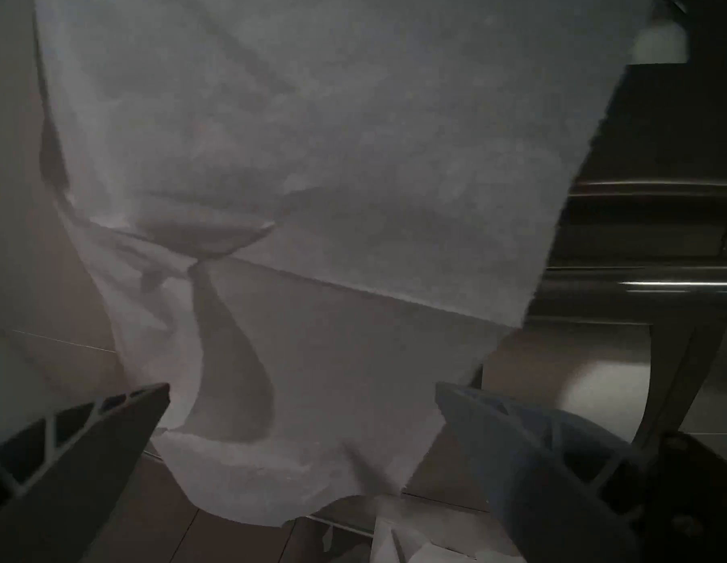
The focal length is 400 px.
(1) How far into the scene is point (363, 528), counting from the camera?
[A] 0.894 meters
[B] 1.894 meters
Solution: A
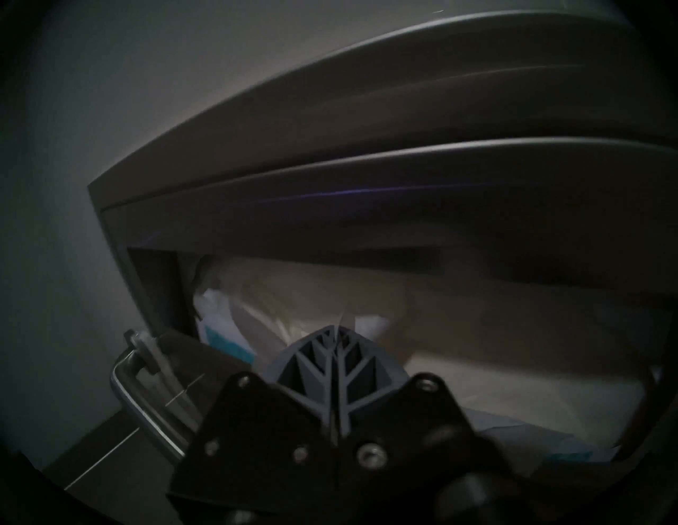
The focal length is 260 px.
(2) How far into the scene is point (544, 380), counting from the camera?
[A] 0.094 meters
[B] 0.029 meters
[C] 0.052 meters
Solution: A
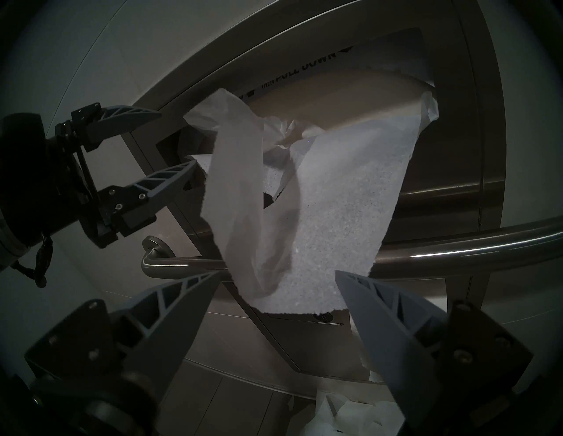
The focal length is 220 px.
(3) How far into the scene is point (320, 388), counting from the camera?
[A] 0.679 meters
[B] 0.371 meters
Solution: A
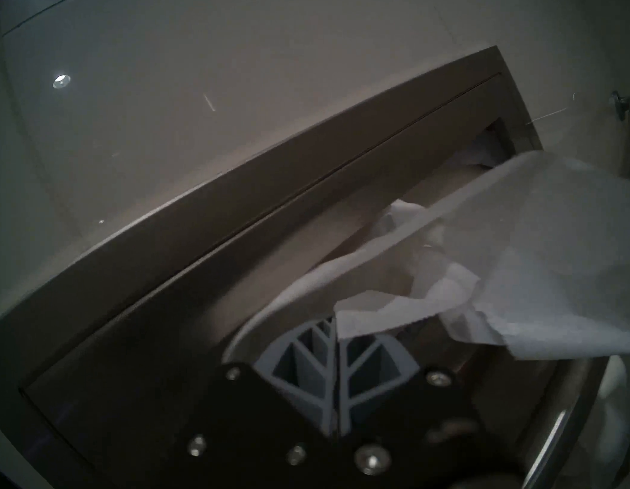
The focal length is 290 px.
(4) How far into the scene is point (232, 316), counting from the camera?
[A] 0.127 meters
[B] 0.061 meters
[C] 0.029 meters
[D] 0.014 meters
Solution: A
